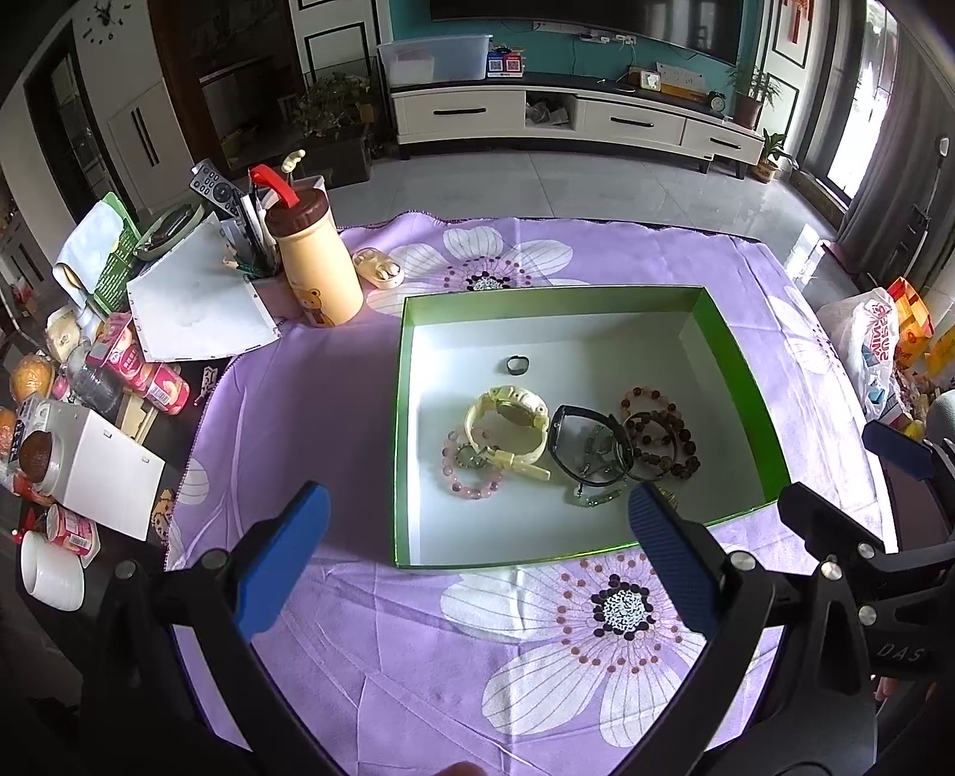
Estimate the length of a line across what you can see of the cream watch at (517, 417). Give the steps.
Physical size ≈ 6.0 cm
Edge pixels: (501, 467), (526, 390)
Apparent size = √((526 - 501)² + (467 - 390)²) = 81 px
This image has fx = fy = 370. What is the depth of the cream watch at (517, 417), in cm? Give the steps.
Distance from the camera = focal length × physical size / apparent size = 370 × 6.0 / 81 = 27.4 cm
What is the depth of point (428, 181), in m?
1.445
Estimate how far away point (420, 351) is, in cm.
32.9
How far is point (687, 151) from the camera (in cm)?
145.4
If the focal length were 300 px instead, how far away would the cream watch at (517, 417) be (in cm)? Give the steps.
Distance from the camera = focal length × physical size / apparent size = 300 × 6.0 / 81 = 22.2 cm
